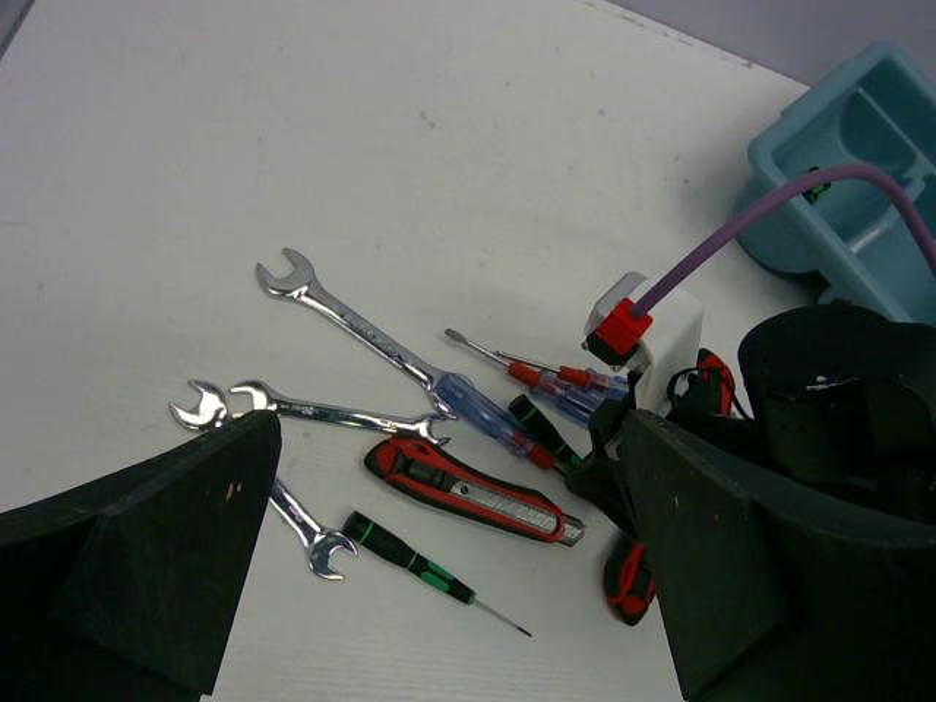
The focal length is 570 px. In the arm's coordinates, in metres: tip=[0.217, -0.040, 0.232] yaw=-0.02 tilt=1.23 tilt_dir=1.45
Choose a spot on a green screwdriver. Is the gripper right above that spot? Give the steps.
Green screwdriver: at (361, 530)
Spot straight below the gripper: (358, 503)
Gap right in the picture ≈ 0.002 m
Gap up in the picture ≈ -0.018 m
Picture right, in the arm's axes = (cos(yaw), sin(yaw)) = (cos(-0.02), sin(-0.02)) = (1.000, -0.020)
Picture up, in the arm's axes = (-sin(yaw), cos(yaw)) = (0.020, 1.000)
Move = gap right × picture right + gap up × picture up = 0.002 × (1.000, -0.020) + (-0.018) × (0.020, 1.000) = (0.002, -0.018) m
Goal = tip + move = (0.217, -0.040) + (0.002, -0.018) = (0.219, -0.058) m
Distance to move = √(0.002² + (-0.018)²) = 0.018 m
Lined up (within 0.02 m)? 0.018 < 0.02, so yes
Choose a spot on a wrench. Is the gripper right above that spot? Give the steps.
Wrench: at (300, 285)
Spot straight below the gripper: (358, 503)
Gap right in the picture ≈ -0.051 m
Gap up in the picture ≈ 0.149 m
Picture right, in the arm's axes = (cos(yaw), sin(yaw)) = (cos(-0.02), sin(-0.02)) = (1.000, -0.020)
Picture up, in the arm's axes = (-sin(yaw), cos(yaw)) = (0.020, 1.000)
Move = gap right × picture right + gap up × picture up = -0.051 × (1.000, -0.020) + 0.149 × (0.020, 1.000) = (-0.048, 0.150) m
Goal = tip + move = (0.217, -0.040) + (-0.048, 0.150) = (0.169, 0.110) m
Distance to move = √((-0.048)² + 0.150²) = 0.157 m
Lined up (within 0.02 m)? 0.157 ≥ 0.02, so no
